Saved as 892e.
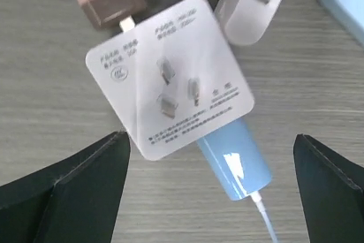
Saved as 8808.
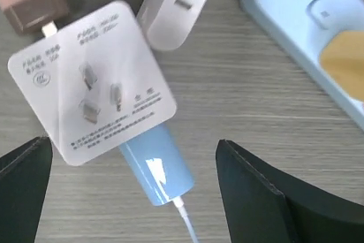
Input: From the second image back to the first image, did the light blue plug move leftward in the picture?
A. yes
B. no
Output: B
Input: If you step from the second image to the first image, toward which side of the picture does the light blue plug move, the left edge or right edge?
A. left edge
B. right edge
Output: B
